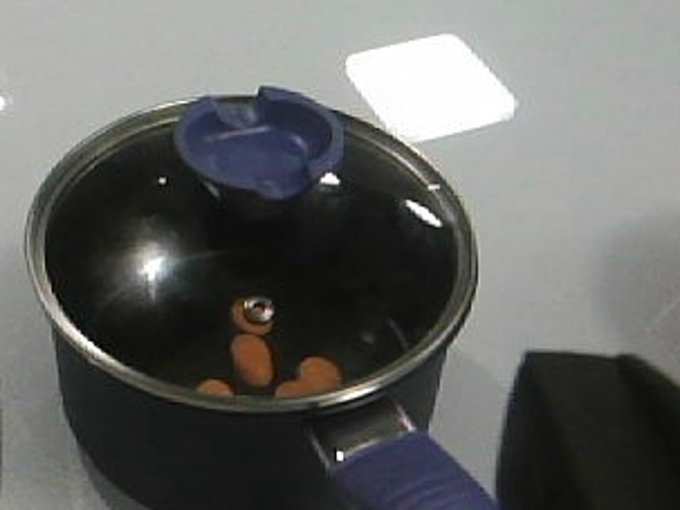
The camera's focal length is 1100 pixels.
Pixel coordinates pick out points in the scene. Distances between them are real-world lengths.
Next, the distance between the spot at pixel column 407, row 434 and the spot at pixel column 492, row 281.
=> 6.9 in
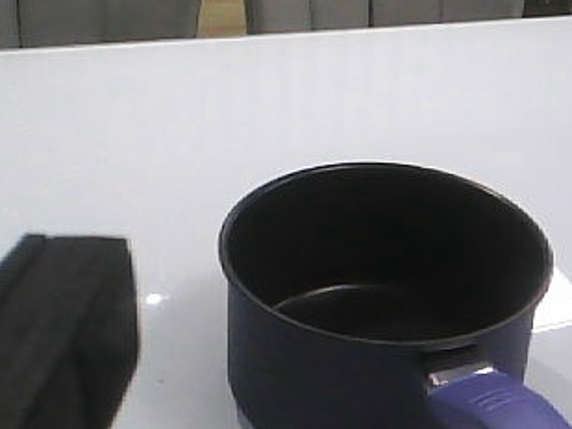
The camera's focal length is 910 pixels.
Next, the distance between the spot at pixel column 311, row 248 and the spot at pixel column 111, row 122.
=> 11.7 in
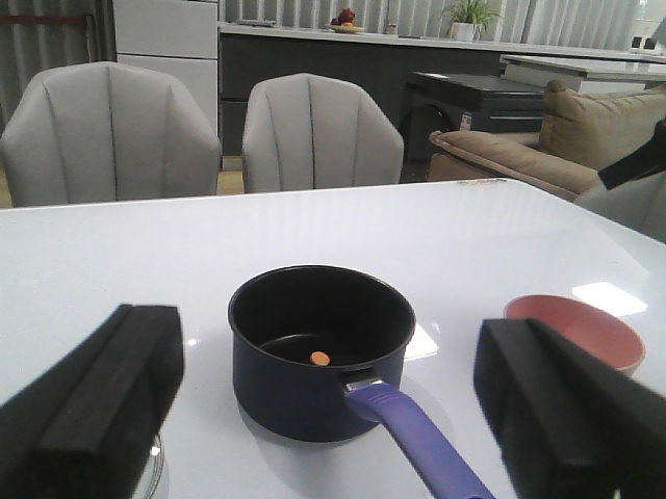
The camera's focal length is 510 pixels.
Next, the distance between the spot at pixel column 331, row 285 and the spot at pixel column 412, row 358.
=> 4.6 in
